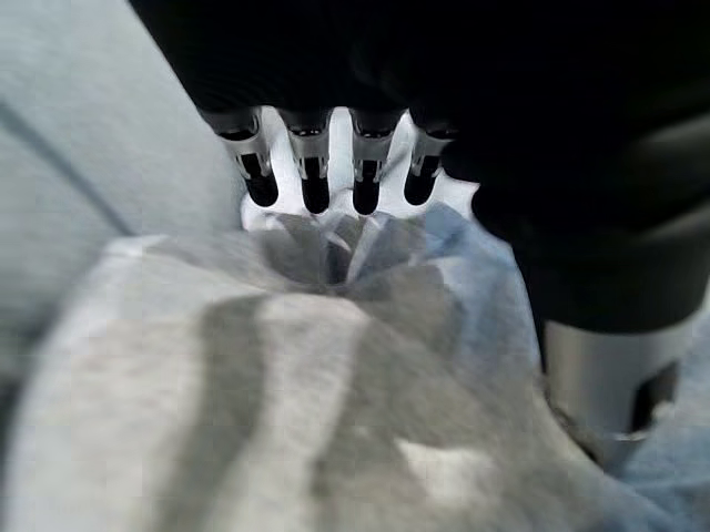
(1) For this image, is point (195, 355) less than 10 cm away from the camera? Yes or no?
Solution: Yes
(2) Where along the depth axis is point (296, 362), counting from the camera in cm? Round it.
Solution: 9 cm
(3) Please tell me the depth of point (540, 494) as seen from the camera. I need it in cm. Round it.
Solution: 8 cm
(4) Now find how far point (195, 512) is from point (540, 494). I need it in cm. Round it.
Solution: 7 cm
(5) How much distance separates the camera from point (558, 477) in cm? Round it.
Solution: 8 cm
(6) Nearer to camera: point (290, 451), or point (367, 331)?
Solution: Point (290, 451)
